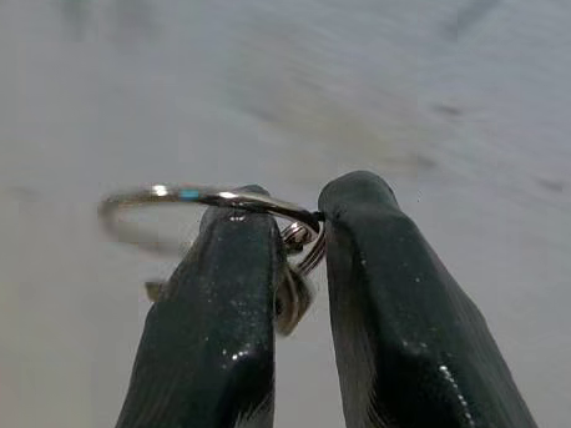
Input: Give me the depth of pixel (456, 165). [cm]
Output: The camera is 22.5 cm from pixel (456, 165).
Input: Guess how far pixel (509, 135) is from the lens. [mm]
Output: 212 mm, roughly.
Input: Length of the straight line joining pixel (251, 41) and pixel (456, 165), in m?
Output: ~0.114 m
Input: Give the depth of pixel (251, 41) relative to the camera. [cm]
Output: 24.5 cm, roughly.
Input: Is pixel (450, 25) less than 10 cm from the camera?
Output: no
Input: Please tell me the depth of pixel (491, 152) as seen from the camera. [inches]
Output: It's roughly 8.5 in from the lens.
